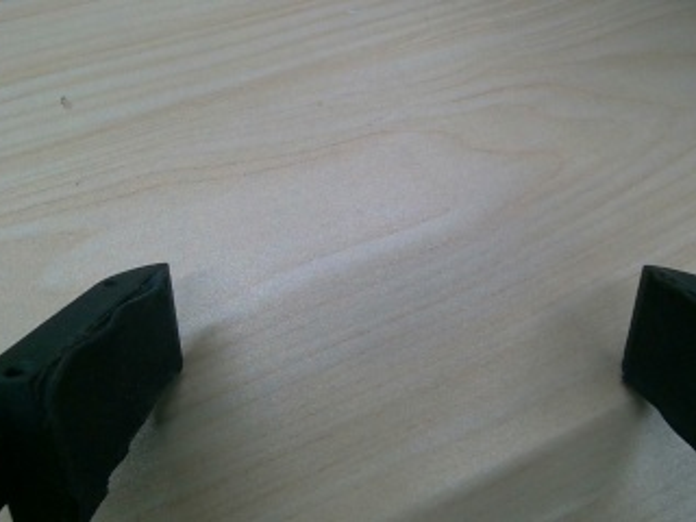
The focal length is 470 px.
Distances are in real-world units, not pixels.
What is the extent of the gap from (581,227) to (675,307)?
0.041 meters

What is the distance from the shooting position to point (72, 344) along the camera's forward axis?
0.210 ft

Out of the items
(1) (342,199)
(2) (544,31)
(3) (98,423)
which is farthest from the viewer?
(2) (544,31)

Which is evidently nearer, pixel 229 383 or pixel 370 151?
pixel 229 383

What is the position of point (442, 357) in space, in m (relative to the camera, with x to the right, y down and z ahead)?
(0.020, 0.020, 0.097)

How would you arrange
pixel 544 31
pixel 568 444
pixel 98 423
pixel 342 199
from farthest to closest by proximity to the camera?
pixel 544 31
pixel 342 199
pixel 568 444
pixel 98 423

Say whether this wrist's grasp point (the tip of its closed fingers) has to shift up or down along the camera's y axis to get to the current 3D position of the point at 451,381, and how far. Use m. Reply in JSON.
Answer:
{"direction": "down", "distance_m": 0.017}

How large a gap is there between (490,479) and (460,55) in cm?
11.2

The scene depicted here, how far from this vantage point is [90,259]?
110 millimetres

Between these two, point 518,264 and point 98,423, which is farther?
point 518,264

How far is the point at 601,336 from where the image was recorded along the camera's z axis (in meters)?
0.098

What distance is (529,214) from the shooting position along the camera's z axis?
112mm

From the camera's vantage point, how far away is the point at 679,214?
11.0cm

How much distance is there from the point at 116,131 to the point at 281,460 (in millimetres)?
95

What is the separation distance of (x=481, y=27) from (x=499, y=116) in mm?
36

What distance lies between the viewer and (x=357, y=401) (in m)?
0.094

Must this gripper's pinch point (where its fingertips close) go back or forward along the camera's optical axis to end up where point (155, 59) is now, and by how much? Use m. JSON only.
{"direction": "forward", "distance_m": 0.026}

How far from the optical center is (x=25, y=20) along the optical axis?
14.9cm

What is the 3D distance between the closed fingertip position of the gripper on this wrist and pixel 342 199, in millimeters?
26

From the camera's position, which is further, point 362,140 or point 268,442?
point 362,140

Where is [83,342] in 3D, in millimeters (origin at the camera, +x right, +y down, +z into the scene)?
(-36, 11, 65)

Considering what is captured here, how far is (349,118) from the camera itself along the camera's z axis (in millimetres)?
127

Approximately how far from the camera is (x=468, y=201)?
4.48 inches

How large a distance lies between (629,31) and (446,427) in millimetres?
130

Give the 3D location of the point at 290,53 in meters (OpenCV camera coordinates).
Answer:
(-0.017, -0.061, 0.139)

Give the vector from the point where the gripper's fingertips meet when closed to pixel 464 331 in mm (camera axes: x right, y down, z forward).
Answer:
(12, 7, -14)

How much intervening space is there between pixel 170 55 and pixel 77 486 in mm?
120
